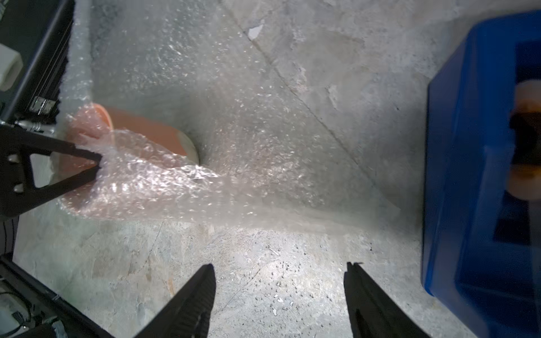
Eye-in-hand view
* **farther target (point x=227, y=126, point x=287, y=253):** point x=227, y=126
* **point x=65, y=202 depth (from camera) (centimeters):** 16.2
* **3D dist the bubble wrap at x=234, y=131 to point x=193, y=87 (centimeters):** 8.9
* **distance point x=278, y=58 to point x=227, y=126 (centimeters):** 9.1
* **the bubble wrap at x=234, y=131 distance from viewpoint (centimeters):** 22.2
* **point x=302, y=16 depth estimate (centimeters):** 20.4
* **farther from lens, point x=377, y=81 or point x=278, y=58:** point x=278, y=58
